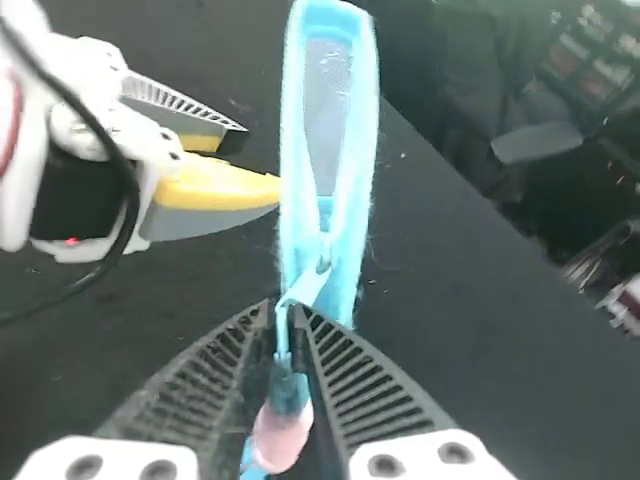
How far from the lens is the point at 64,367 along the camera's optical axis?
0.264 metres

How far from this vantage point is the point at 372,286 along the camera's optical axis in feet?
1.215

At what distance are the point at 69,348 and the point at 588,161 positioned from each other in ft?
4.856

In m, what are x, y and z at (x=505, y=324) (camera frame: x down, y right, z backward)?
(0.077, 0.165, -0.393)

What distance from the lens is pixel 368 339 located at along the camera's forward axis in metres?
0.340

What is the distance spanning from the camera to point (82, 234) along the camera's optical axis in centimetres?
14.5

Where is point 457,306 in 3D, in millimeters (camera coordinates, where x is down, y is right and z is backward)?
(60, 122, -387)

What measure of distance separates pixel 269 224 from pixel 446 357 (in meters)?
0.175

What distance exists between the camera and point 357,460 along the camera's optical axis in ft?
0.246

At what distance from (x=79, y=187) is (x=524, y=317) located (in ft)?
1.255

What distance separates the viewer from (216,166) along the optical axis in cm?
16.0

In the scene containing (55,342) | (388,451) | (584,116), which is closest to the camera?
(388,451)

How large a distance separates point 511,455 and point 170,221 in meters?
0.302

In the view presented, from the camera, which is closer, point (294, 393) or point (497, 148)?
point (294, 393)

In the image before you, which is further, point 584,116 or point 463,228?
point 584,116

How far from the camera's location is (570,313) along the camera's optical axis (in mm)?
429

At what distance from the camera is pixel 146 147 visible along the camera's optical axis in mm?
135

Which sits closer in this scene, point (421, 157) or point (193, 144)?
point (193, 144)

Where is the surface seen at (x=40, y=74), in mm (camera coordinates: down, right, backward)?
(-41, -69, -115)

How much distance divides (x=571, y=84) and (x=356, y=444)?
1328 mm

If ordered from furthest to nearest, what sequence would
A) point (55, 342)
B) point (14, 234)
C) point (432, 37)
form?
point (432, 37)
point (55, 342)
point (14, 234)

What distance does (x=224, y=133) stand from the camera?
21.3cm

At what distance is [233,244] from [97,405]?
13.9 centimetres
